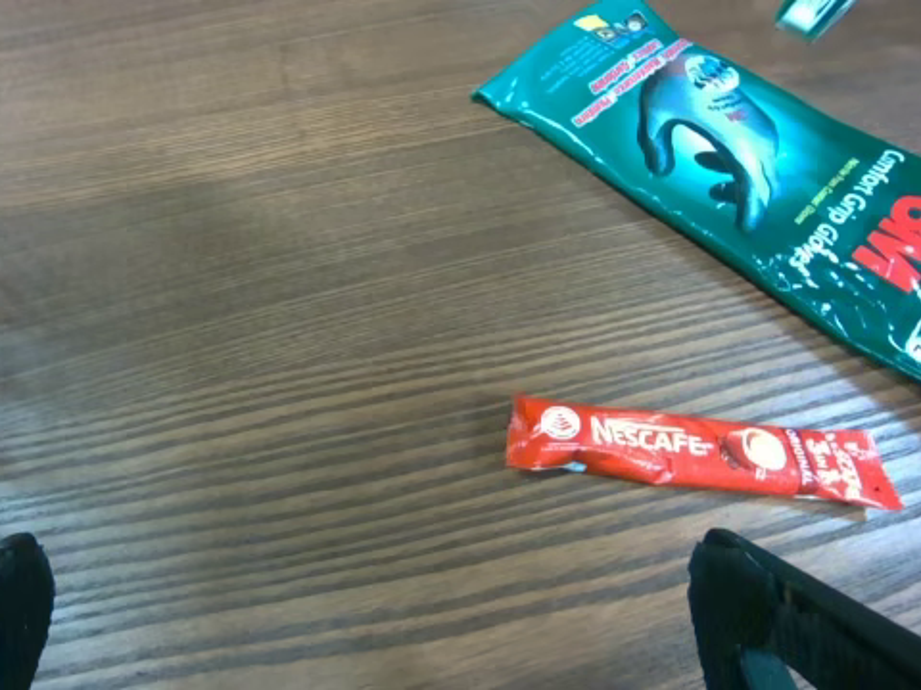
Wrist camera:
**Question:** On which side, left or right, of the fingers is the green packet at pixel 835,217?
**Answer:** Right.

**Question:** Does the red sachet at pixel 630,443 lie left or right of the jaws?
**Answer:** Right.

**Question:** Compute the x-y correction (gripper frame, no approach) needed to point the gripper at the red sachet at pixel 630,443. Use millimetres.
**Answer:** 101 millimetres right and 70 millimetres down.

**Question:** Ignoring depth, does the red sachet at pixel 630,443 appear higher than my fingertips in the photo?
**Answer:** Yes.

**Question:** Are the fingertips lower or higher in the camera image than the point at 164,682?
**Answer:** Higher.

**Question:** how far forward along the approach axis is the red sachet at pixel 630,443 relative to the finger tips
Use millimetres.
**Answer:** Approximately 134 millimetres.

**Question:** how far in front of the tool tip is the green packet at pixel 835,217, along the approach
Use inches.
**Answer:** Approximately 8.9 inches.

